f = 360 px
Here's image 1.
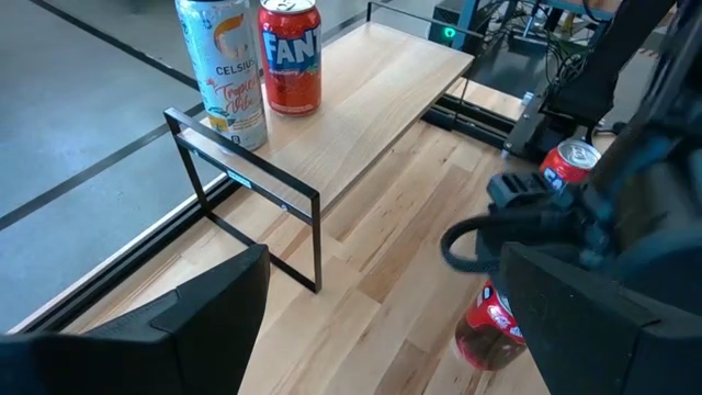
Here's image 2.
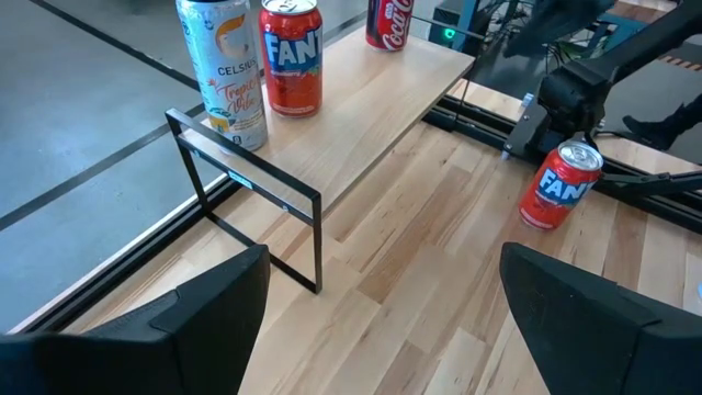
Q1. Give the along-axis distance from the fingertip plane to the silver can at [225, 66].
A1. 22.6 centimeters

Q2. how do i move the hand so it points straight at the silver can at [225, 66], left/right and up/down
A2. Left by 12.1 centimeters, up by 6.0 centimeters

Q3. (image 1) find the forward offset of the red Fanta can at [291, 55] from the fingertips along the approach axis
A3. 29.1 centimeters

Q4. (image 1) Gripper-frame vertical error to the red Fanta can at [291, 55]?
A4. Up by 7.1 centimeters

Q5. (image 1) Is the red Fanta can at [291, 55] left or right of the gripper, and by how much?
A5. Left by 7.5 centimeters

